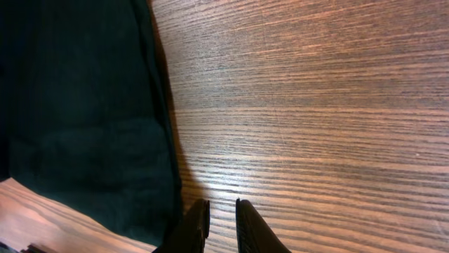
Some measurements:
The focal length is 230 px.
Query: Estimate the left/right move needed to align the gripper with the black fabric at x=88, y=152.
Result: Left by 0.145 m.
Query: How deep is the black fabric at x=88, y=152 relative to the fingertips, in the gripper's pointing direction?
Result: 0.137 m.
